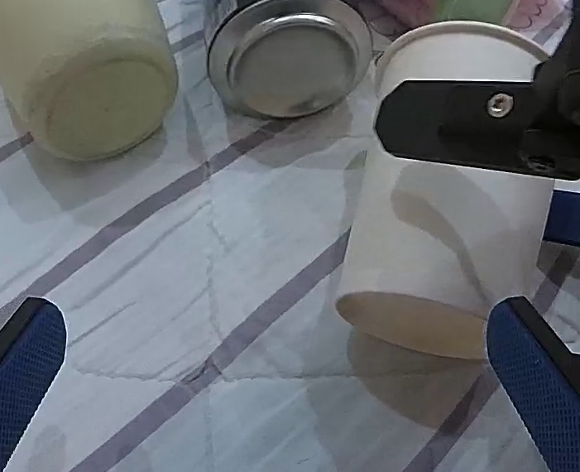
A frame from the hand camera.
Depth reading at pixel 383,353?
6.1 inches

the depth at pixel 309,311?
6.4 inches

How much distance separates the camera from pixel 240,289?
6.5 inches

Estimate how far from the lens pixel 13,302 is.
6.2 inches

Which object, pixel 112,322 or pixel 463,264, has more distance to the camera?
pixel 112,322

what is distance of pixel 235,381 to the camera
5.9 inches

